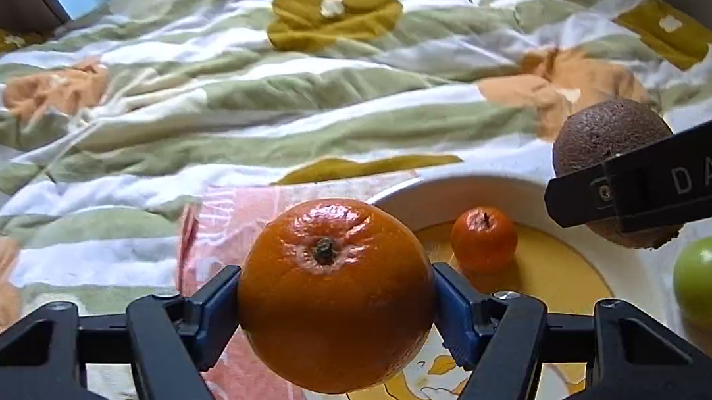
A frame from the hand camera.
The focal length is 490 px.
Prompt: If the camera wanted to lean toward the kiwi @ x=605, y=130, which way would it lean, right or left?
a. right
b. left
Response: a

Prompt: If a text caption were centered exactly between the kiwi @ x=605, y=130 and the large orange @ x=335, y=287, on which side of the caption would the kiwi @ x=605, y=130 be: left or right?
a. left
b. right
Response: b

